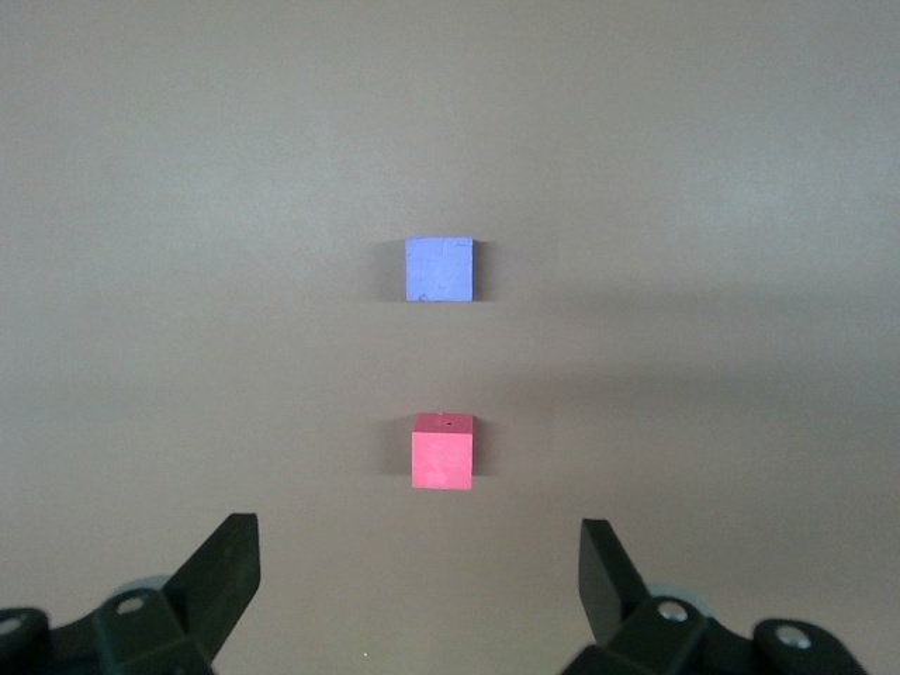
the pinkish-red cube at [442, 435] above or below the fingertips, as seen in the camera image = above
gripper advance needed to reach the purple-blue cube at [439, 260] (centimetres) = 35
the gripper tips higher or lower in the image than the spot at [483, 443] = lower
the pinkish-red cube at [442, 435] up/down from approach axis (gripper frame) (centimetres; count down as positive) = 6
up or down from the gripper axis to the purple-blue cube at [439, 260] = up
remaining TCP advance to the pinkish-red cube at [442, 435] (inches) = 14
